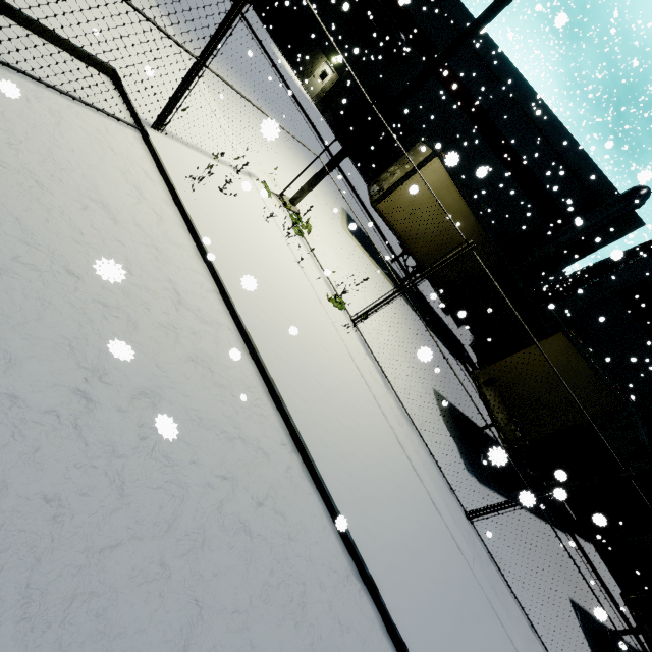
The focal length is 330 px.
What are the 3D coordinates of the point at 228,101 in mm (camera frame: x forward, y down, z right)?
(9922, -6837, -2961)

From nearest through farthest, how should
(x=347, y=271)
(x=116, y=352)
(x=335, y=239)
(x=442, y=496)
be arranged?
(x=116, y=352)
(x=442, y=496)
(x=347, y=271)
(x=335, y=239)

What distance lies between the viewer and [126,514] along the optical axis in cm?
239

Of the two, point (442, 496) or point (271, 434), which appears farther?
point (442, 496)

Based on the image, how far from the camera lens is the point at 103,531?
2.24 meters

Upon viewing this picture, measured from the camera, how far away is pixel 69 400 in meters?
2.49

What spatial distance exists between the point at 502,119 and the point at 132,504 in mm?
26443

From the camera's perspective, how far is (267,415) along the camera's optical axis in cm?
402

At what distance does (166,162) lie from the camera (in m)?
5.00

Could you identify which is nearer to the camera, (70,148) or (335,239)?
(70,148)

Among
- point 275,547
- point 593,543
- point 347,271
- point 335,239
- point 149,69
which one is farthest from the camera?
point 593,543

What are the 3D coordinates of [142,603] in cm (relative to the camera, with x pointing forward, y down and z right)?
(221, 188, -125)

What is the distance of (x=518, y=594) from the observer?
704 centimetres

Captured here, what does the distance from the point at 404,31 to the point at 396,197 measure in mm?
19992

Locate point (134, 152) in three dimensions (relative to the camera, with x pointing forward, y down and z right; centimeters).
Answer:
(478, -255, -280)

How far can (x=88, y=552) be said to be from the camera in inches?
84.0

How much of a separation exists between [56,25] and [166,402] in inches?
227

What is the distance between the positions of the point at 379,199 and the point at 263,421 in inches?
399

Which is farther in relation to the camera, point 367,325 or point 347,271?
point 347,271

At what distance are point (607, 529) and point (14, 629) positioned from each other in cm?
2072

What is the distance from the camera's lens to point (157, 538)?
2.47m

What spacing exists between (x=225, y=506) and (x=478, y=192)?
23985 mm

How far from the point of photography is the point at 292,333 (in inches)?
183
